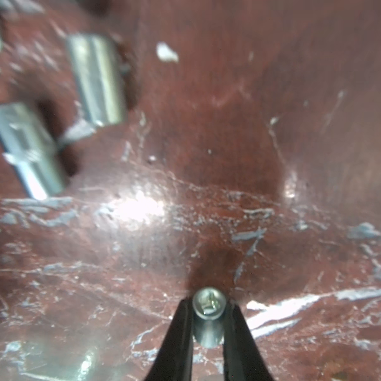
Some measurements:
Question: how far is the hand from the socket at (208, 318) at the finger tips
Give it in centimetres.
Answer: 0.6 centimetres

